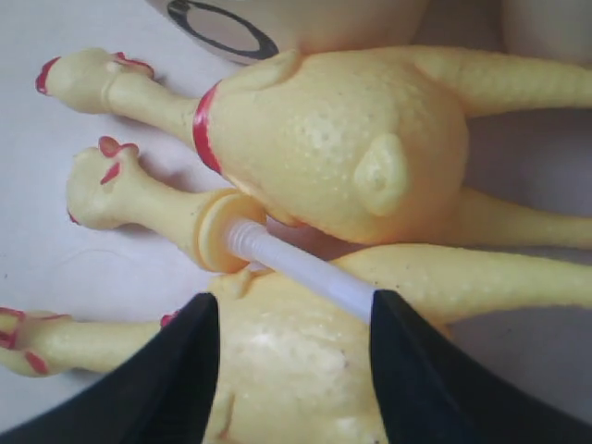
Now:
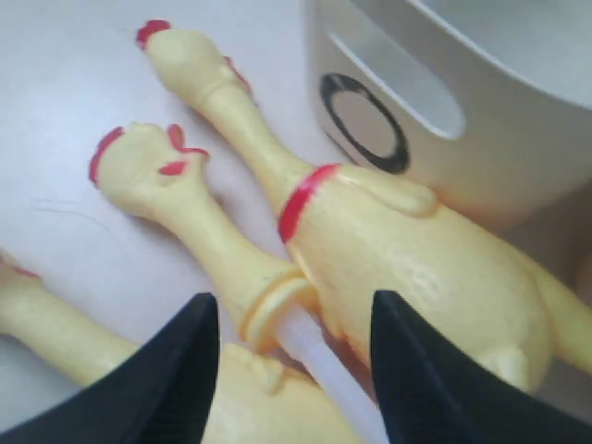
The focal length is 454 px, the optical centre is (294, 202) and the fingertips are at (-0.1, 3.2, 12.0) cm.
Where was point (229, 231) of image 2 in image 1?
[164, 194]
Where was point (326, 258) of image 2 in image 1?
[242, 166]
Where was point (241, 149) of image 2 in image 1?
[153, 121]
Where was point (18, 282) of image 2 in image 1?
[47, 326]
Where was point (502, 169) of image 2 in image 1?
out of view
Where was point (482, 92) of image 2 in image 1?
out of view
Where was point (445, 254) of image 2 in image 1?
[315, 98]
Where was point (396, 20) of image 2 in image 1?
out of view
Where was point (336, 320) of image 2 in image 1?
[281, 210]
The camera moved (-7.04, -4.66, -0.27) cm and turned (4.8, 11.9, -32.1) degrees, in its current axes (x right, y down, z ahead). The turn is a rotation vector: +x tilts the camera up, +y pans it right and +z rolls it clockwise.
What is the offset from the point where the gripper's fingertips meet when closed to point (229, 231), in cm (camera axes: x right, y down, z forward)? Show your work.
Match in image 1: (164, 194)
Lens distortion: small
Corrected for the turn = (164, 194) rotated by (-4.8, -11.9, 32.1) degrees = (76, 131)
Shift in x = 76 - 229 = -153 px
Pixels from centre = 76 - 294 = -218 px
Depth = (focal length * move right - pixels from centre * move ahead) / shift = (454 * (-7.04) - (-218) * (-0.27)) / (-153) = (-3196.16 - 58.86) / (-153) = -3255.02 / (-153) = 21.3 cm
Right of the camera = (x - centre x) * depth / focal length = (229 - 294) * 21.3 / 454 = -3.0 cm
Down from the camera = (y - centre y) * depth / focal length = (231 - 202) * 21.3 / 454 = 1.4 cm
Offset = (right, down, depth) - fingertips = (-3.0, 1.4, 21.3) - (-0.1, 3.2, 12.0) = (-2.9, -1.8, 9.3) cm
Between the fingers? no
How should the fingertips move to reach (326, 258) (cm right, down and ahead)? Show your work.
Match in image 1: (242, 166)
Lens distortion: small
Corrected for the turn = (242, 166) rotated by (-4.8, -11.9, 32.1) degrees = (166, 152)
Shift in x = 166 - 326 = -160 px
Pixels from centre = 166 - 294 = -128 px
Depth = (focal length * move right - pixels from centre * move ahead) / shift = (454 * (-7.04) - (-128) * (-0.27)) / (-160) = (-3196.16 - 34.56) / (-160) = -3230.72 / (-160) = 20.2 cm
Right of the camera = (x - centre x) * depth / focal length = (326 - 294) * 20.2 / 454 = 1.4 cm
Down from the camera = (y - centre y) * depth / focal length = (258 - 202) * 20.2 / 454 = 2.5 cm
Offset = (right, down, depth) - fingertips = (1.4, 2.5, 20.2) - (-0.1, 3.2, 12.0) = (1.5, -0.7, 8.2) cm
Between the fingers? no
